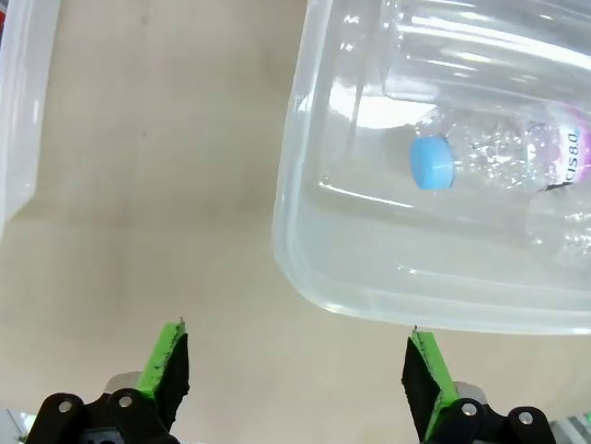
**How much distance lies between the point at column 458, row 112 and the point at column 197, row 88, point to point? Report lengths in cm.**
Approx. 21.2 centimeters

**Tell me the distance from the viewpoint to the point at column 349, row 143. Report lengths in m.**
Approx. 0.315 meters

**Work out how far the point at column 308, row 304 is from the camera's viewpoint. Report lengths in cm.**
Approx. 35.8 centimeters

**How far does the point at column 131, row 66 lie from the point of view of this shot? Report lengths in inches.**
Approx. 11.0 inches

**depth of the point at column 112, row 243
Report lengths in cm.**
Approx. 32.0 centimeters

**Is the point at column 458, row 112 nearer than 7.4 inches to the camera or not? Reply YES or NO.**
NO

